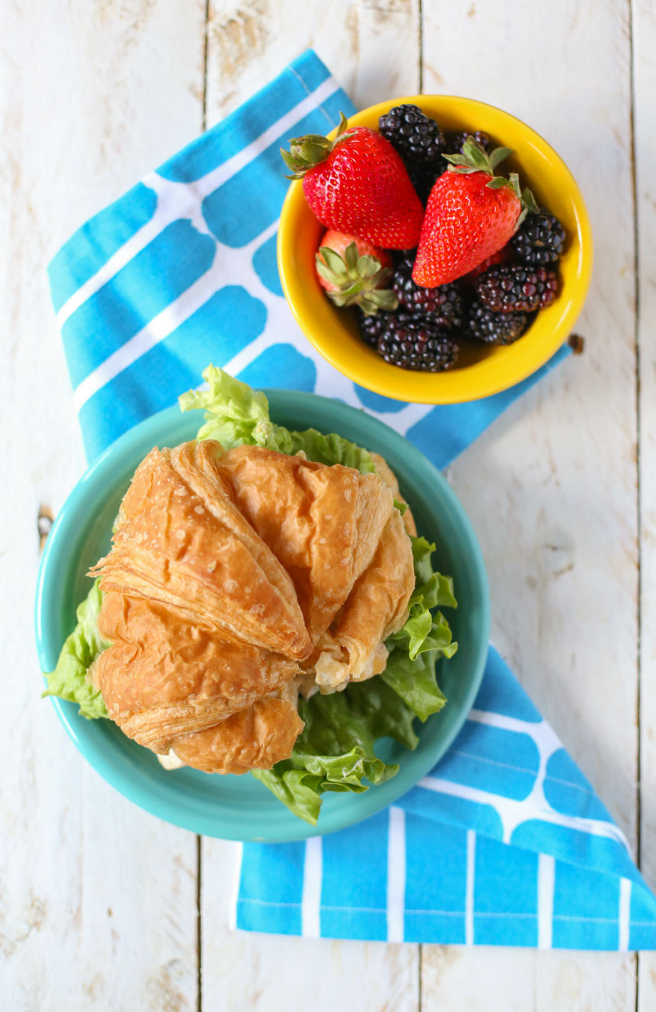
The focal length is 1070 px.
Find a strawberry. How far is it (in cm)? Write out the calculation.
Location: (468, 216)
Opposite edges: (427, 286), (506, 148)
Size in the image = √((506 - 427)² + (286 - 148)²) = 159 px
True size ≈ 6.0 cm
Distance = focal length · true size / size in the image = 1070 · 6.0 / 159 = 40.4 cm
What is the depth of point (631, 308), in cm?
49.7
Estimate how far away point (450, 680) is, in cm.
44.6
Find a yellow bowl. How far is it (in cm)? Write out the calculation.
Location: (472, 359)
Opposite edges: (323, 353), (575, 183)
Size in the image = √((575 - 323)² + (353 - 183)²) = 304 px
True size ≈ 12.3 cm
Distance = focal length · true size / size in the image = 1070 · 12.3 / 304 = 43.3 cm
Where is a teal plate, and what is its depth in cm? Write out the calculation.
Location: (247, 793)
Opposite edges: (44, 669), (484, 569)
Size in the image = √((484 - 44)² + (669 - 569)²) = 451 px
True size ≈ 18.6 cm
Distance = focal length · true size / size in the image = 1070 · 18.6 / 451 = 44.1 cm
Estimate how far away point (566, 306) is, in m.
0.425
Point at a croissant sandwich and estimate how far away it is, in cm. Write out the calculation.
Location: (263, 606)
Opposite edges: (205, 373), (315, 819)
Size in the image = √((315 - 205)² + (819 - 373)²) = 459 px
True size ≈ 16.4 cm
Distance = focal length · true size / size in the image = 1070 · 16.4 / 459 = 38.2 cm
